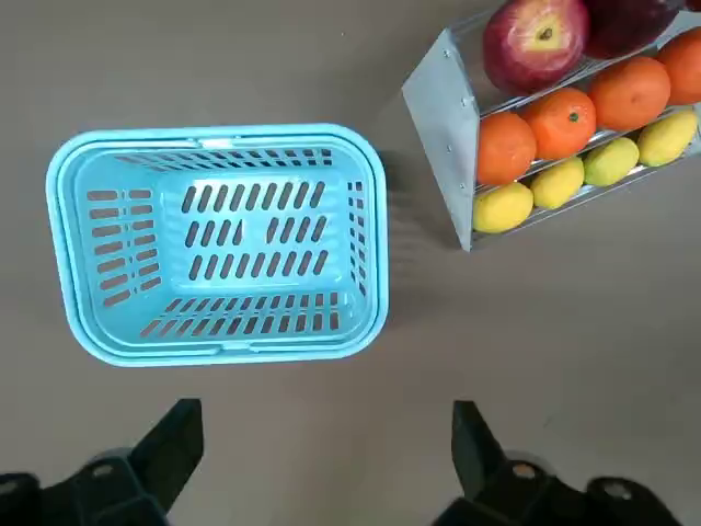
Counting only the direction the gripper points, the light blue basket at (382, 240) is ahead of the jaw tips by 27.2 centimeters.
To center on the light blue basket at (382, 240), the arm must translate right.
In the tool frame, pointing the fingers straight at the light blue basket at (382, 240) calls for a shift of 3.4 centimeters right and 4.5 centimeters up.
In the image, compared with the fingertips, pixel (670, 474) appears lower.
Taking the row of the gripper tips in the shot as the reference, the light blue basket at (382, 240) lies above it.
